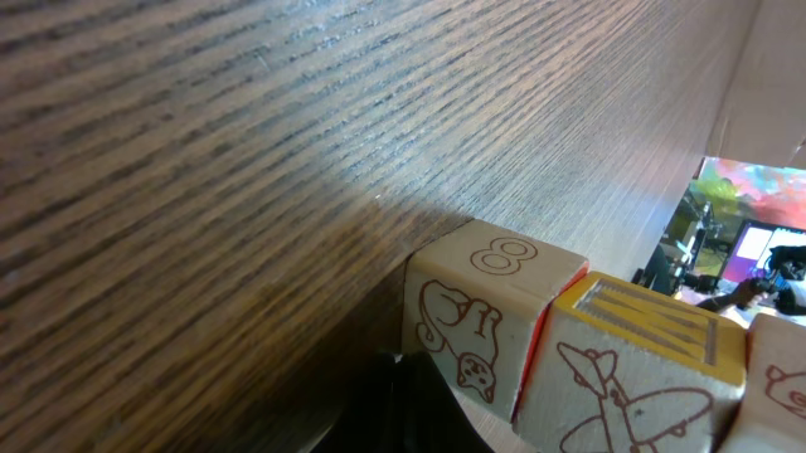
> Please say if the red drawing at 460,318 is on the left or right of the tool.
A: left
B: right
B
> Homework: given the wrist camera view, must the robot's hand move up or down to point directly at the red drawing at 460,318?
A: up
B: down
A
